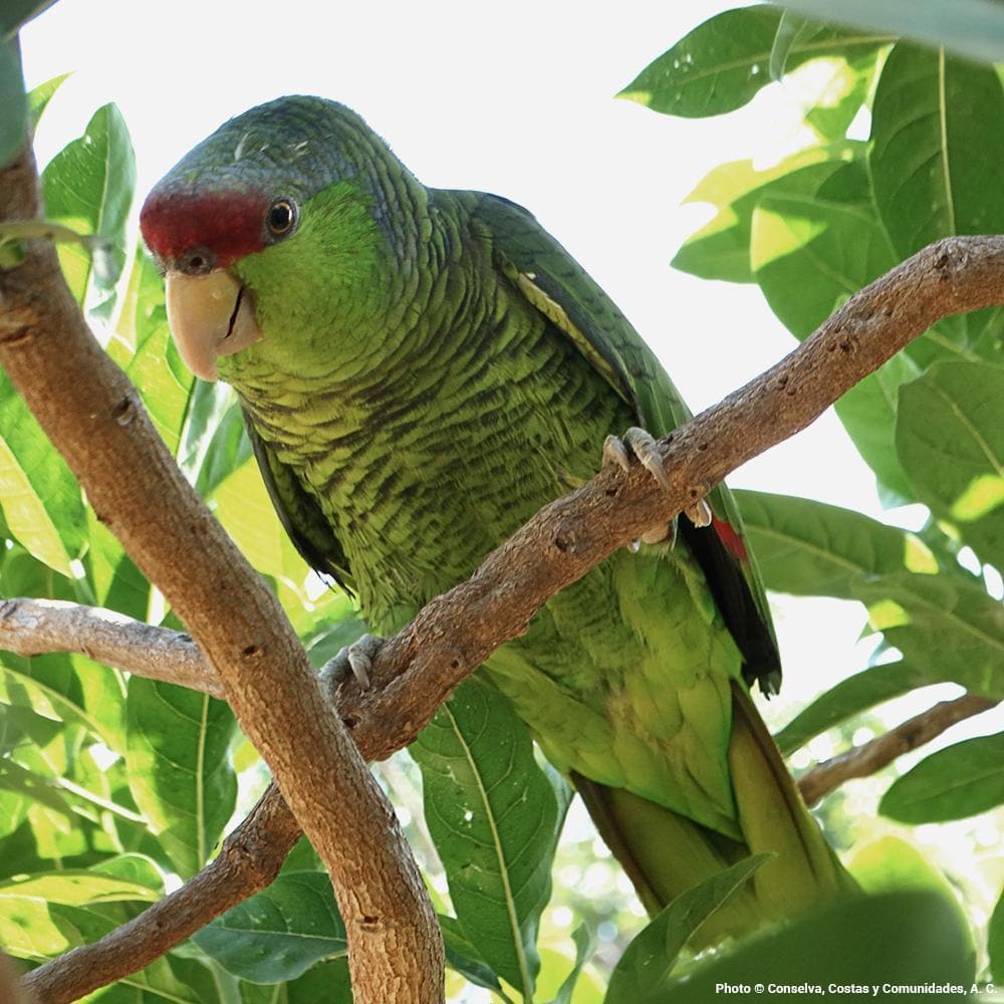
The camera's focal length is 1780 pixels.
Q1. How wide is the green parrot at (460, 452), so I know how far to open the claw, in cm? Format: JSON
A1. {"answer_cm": 12.6}

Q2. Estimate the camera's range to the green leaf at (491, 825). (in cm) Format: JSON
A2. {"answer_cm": 54.1}

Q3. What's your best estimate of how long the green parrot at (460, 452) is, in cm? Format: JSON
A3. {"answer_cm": 31.9}

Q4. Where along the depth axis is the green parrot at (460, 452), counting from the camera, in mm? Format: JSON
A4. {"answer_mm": 577}

